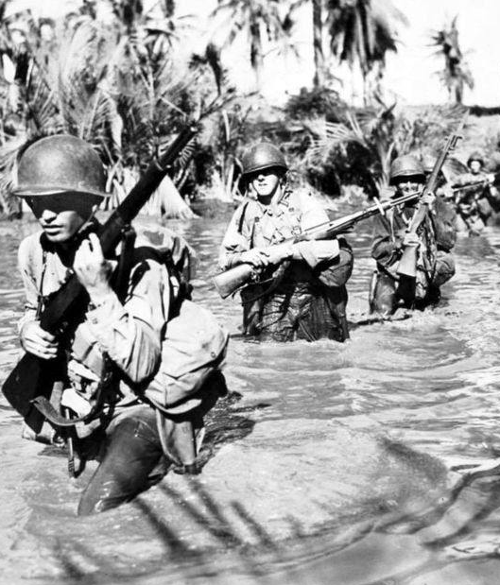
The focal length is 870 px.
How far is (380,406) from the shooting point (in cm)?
600

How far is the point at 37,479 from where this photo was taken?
463 cm

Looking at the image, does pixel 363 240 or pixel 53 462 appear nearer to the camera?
pixel 53 462

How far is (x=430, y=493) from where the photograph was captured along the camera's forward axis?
4.30 metres

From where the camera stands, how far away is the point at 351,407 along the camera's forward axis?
6.00 metres

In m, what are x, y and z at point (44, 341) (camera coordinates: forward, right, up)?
(4.15, -0.98, -0.23)

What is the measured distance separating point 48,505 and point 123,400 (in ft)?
2.08

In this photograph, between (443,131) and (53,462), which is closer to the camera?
(53,462)

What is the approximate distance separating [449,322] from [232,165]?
1947cm

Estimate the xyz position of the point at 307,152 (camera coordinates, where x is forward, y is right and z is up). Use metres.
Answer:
(28.51, 1.89, 4.59)

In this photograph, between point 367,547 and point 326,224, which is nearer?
point 367,547

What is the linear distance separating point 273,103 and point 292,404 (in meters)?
37.1

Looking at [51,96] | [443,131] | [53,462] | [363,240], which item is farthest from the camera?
[443,131]

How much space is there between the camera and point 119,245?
4042mm

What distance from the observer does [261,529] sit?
12.8 feet

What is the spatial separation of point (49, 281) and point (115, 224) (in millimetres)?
565

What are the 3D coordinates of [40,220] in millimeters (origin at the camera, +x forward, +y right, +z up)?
(4119, -995, 341)

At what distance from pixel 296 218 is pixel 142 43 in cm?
1683

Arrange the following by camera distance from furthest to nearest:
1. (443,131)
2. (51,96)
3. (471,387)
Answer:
(443,131), (51,96), (471,387)

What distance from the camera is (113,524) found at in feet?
13.0

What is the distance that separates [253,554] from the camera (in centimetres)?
368

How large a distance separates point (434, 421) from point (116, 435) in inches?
92.1

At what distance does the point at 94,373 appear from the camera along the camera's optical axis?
419cm
